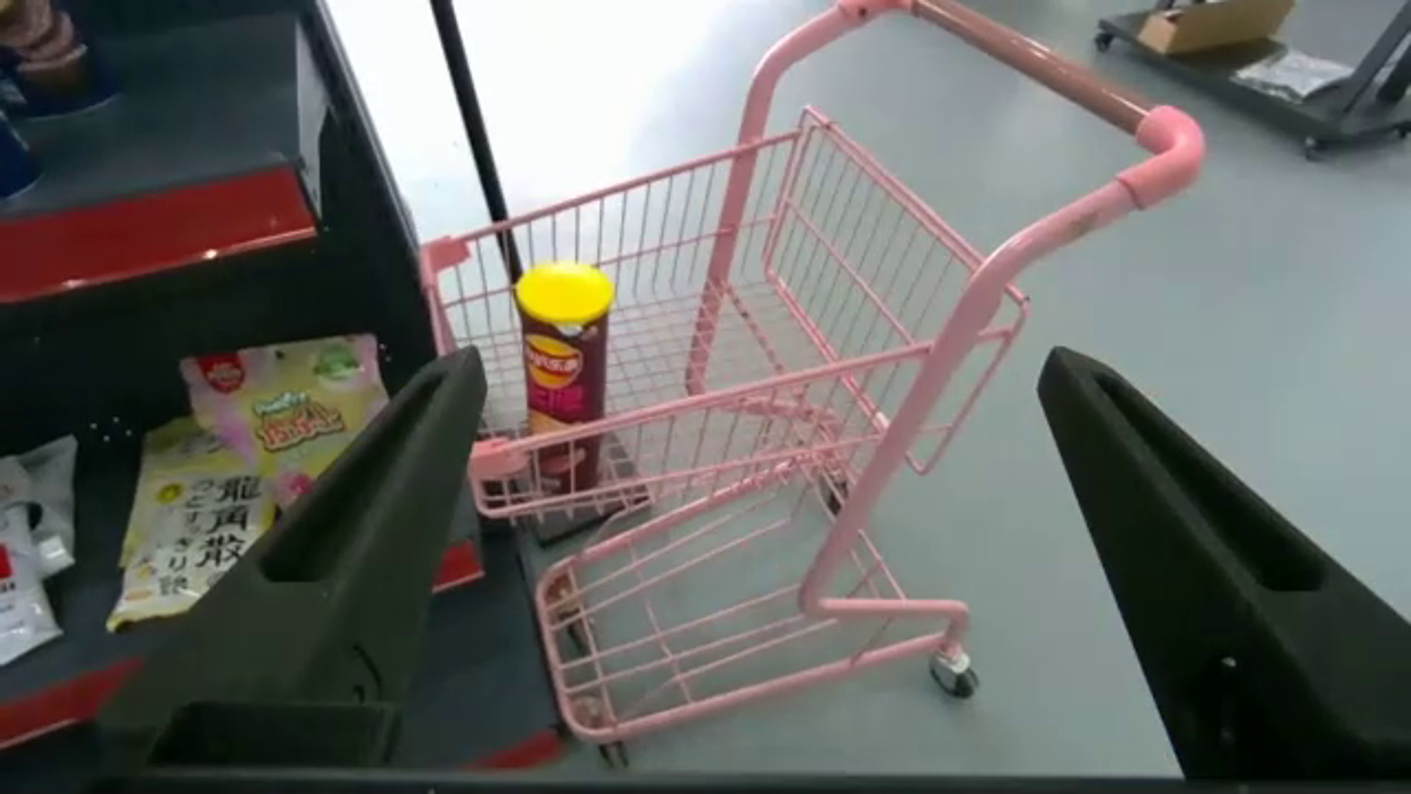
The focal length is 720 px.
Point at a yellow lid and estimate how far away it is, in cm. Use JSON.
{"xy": [565, 287], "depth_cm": 52.8}
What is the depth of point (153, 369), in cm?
78.9
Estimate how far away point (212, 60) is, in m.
0.548
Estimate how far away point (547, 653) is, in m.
1.041
